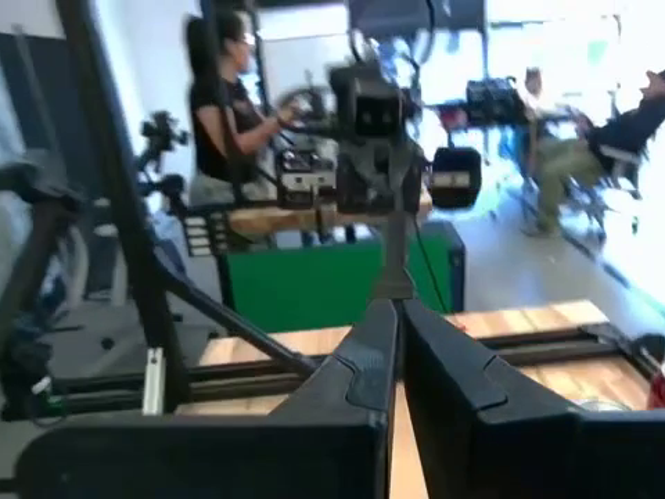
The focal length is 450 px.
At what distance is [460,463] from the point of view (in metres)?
0.064

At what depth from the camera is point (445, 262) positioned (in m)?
1.710

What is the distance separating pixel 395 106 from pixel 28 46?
344.3 centimetres

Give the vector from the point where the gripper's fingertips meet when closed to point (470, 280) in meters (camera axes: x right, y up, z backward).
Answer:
(0.856, -0.179, -2.706)

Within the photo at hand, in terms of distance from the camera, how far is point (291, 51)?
12.747 ft

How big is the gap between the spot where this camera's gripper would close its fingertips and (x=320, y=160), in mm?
310

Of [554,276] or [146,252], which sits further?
[554,276]

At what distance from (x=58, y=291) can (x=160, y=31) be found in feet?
6.265

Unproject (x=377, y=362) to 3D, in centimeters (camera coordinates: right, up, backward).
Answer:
(0.7, -1.8, -7.3)

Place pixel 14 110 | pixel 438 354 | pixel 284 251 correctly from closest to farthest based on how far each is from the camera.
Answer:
pixel 438 354
pixel 284 251
pixel 14 110

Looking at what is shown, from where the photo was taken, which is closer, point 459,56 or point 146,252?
point 146,252

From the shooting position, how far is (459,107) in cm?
409.0

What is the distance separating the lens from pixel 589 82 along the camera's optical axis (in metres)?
3.919

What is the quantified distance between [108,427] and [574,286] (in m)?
2.919

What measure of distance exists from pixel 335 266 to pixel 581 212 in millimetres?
2780

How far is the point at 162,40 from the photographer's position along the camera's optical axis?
3.289 m

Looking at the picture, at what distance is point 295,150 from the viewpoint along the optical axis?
407 mm

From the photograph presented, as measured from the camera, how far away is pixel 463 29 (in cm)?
402.9

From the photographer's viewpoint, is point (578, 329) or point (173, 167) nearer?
point (578, 329)

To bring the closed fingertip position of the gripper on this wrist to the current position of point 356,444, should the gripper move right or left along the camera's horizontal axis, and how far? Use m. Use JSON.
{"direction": "left", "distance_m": 0.016}

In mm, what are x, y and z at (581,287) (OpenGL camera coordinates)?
(1451, -222, -2536)

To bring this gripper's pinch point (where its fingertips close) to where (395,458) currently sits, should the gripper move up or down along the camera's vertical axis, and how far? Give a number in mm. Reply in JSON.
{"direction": "down", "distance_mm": 250}

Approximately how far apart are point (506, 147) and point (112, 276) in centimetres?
339.4

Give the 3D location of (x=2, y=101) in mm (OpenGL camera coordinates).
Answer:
(-2030, 910, -2904)

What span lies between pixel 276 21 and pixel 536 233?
2845 millimetres

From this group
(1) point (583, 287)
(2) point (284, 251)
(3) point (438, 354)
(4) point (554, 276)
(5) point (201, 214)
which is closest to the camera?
(3) point (438, 354)

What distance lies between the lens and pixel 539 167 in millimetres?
3577
